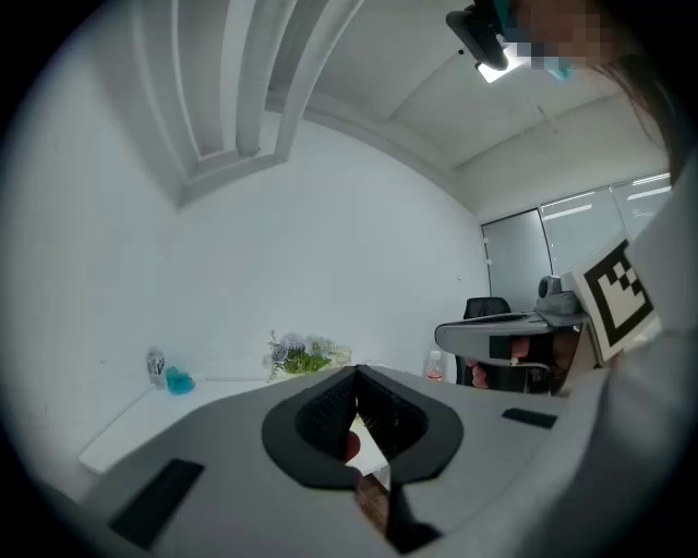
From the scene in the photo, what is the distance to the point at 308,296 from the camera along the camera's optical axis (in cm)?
84.5

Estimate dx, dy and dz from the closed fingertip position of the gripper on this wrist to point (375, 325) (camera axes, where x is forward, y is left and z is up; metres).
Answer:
(0.910, -0.148, -0.231)

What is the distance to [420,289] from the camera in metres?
1.255

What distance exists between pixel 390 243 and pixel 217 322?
114.8 cm

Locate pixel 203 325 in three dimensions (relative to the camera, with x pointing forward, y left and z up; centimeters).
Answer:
(59.3, 67.7, -20.5)

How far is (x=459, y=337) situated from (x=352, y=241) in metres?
0.935

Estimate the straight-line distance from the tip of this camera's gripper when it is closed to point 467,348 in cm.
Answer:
9.7

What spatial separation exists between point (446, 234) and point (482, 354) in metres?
1.794

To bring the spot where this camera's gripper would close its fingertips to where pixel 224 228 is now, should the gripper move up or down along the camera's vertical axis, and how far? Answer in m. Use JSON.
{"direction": "up", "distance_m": 0.315}

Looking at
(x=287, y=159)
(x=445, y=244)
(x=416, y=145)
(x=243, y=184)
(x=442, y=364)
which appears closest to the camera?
(x=243, y=184)

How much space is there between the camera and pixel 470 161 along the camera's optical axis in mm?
2043

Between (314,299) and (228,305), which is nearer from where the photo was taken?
(228,305)

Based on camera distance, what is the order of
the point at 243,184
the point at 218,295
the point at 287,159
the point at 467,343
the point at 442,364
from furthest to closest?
the point at 442,364 → the point at 287,159 → the point at 243,184 → the point at 218,295 → the point at 467,343

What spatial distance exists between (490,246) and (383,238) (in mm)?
2022

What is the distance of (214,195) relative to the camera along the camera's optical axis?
0.659 meters

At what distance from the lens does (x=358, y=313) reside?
971 mm

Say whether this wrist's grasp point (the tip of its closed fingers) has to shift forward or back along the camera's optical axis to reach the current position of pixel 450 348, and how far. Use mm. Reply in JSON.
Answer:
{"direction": "forward", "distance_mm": 29}

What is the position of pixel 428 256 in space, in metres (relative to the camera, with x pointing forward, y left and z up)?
(1.352, -0.671, 0.211)

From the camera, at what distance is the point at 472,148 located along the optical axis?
5.848ft

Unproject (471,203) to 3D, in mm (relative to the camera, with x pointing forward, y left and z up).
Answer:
(2108, -1892, 1221)

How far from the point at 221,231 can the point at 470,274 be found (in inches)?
92.15

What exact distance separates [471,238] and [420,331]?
1612 millimetres

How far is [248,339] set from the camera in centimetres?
68.3

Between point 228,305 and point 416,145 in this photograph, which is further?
point 416,145

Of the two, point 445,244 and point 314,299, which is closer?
point 314,299

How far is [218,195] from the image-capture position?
671 millimetres

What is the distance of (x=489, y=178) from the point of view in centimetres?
185.1
